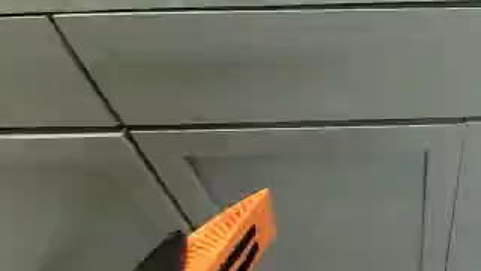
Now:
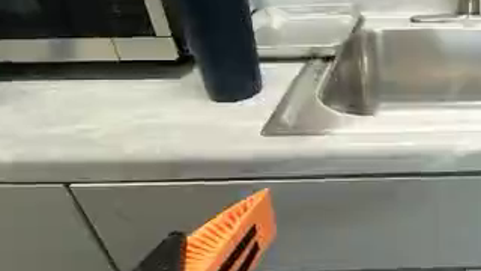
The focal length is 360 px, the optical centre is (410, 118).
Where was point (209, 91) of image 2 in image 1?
out of view
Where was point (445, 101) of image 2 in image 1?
out of view
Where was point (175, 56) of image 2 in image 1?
out of view
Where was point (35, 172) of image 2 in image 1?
[15, 1]
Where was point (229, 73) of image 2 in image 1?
out of view
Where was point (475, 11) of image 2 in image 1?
out of view
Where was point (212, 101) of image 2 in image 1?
out of view
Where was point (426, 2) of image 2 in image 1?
out of view
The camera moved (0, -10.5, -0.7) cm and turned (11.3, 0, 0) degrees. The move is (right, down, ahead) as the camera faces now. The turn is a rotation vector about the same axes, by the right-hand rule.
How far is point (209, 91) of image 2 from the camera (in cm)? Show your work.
In image 1: out of view, so can't triangulate
Depth ≈ 47.3 cm
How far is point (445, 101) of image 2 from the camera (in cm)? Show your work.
In image 1: out of view, so can't triangulate
Depth ≈ 85.0 cm
